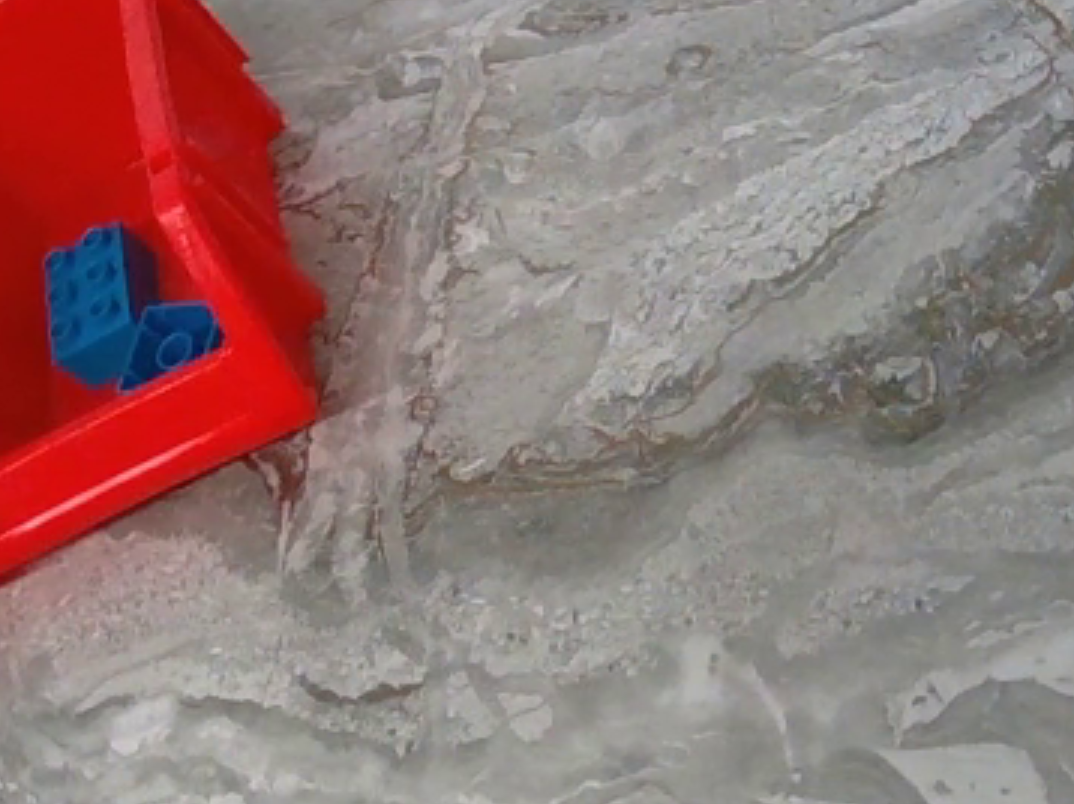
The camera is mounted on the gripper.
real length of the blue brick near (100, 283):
5.4cm
